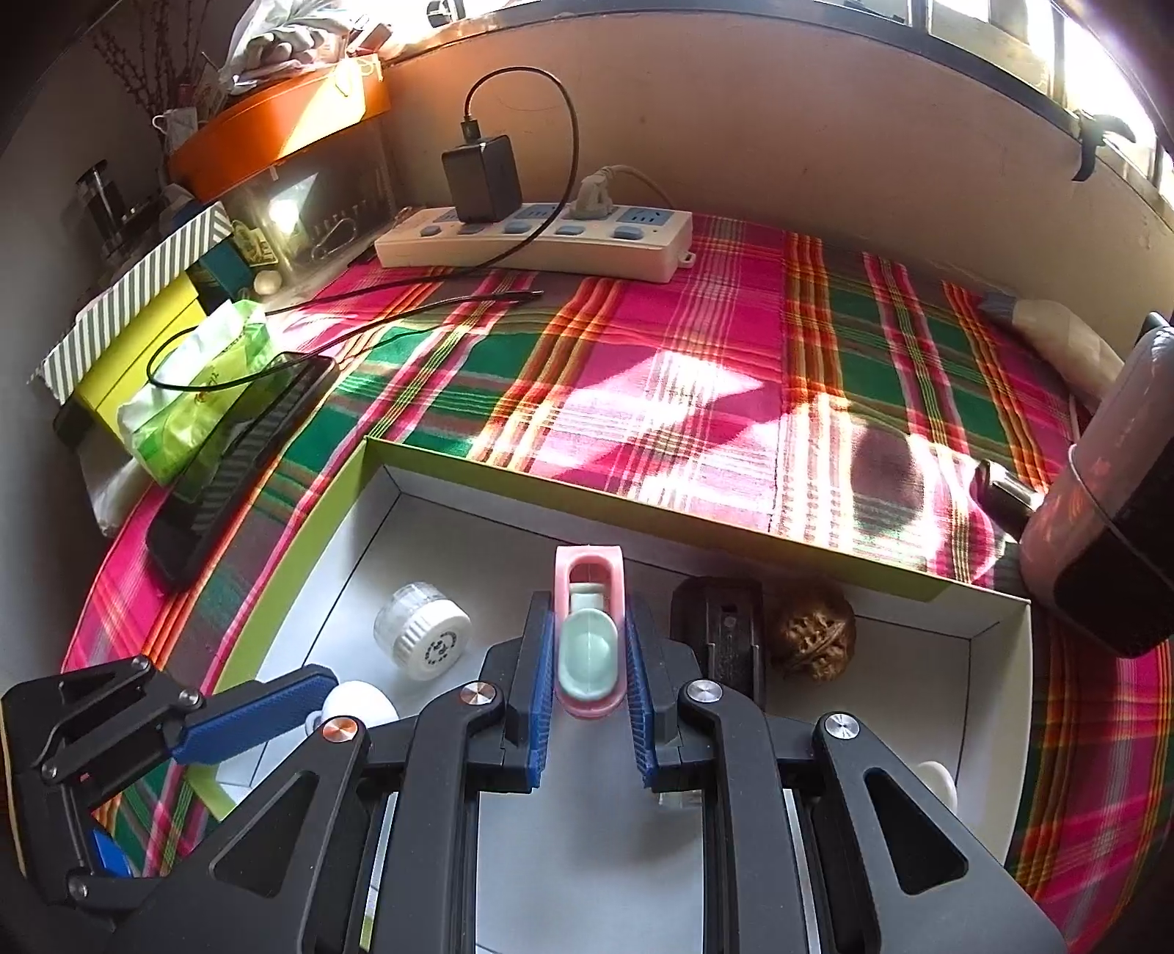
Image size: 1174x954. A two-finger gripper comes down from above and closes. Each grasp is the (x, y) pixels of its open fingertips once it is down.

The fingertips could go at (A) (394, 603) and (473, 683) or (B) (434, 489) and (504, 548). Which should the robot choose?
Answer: A

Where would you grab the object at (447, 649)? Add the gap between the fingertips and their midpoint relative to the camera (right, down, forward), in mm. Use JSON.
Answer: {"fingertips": [[387, 578], [512, 686]], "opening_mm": 62, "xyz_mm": [-46, 44, 138]}

